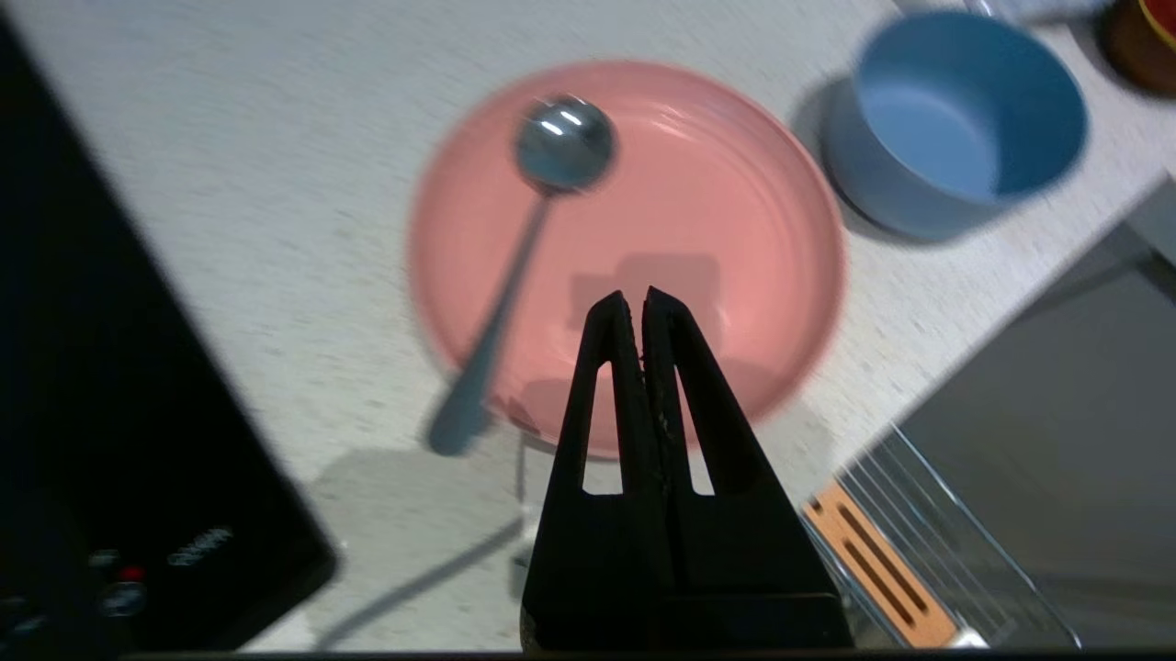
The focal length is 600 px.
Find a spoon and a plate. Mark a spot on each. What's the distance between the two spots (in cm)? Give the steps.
Spoon: pixel (542, 202), depth ≈ 29.8 cm
Plate: pixel (717, 210), depth ≈ 29.7 cm
Offset across the image ≈ 8.7 cm
Depth offset = 29.8 - 29.7 = 0.1 cm
Distance = sqrt(offset across the image^2 + depth offset^2) = sqrt(8.7^2 + 0.1^2) = 8.7 cm
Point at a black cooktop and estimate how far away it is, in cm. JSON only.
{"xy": [111, 412], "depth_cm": 25.9}
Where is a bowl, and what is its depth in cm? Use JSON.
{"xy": [965, 119], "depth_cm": 31.7}
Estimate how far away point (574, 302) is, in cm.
28.3
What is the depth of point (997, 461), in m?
0.622
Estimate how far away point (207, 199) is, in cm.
29.8
